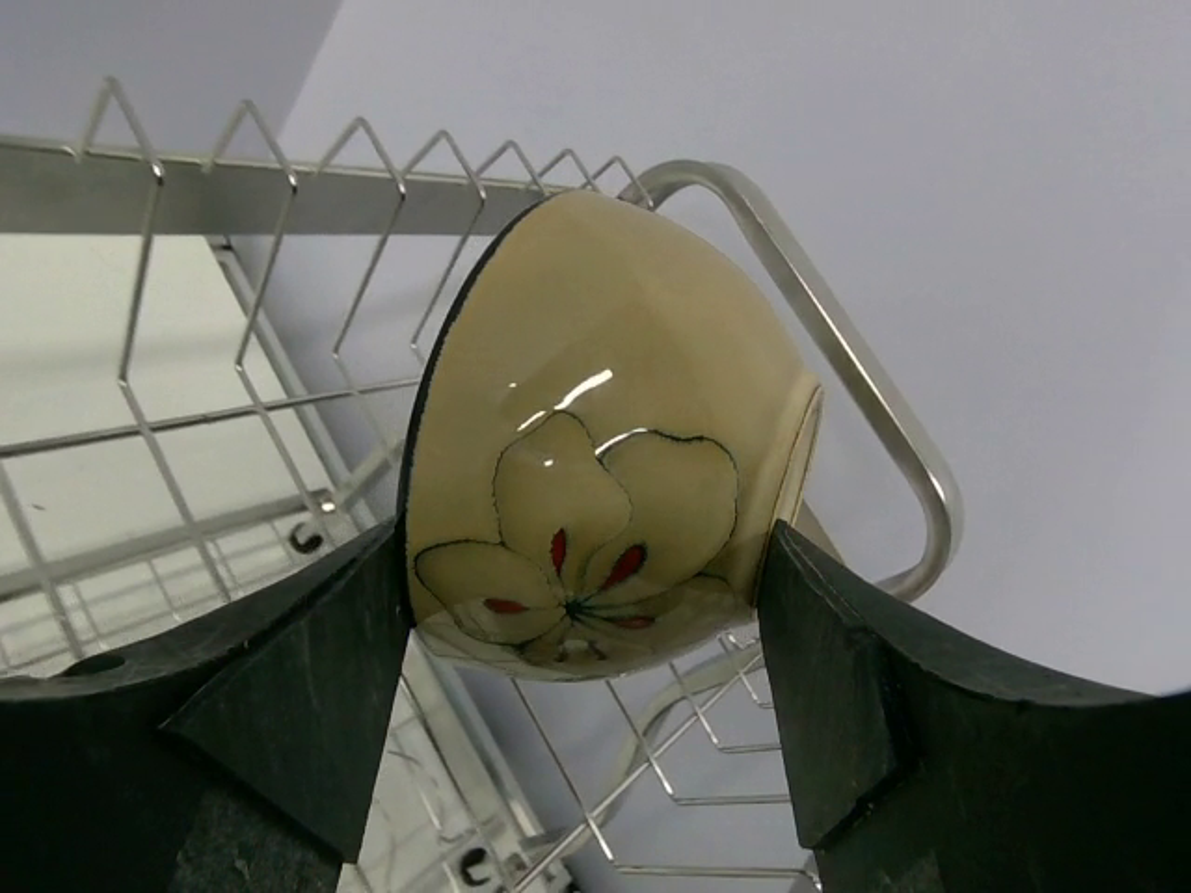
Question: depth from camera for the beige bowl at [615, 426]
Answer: 12.3cm.

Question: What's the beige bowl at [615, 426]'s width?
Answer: 7.3cm.

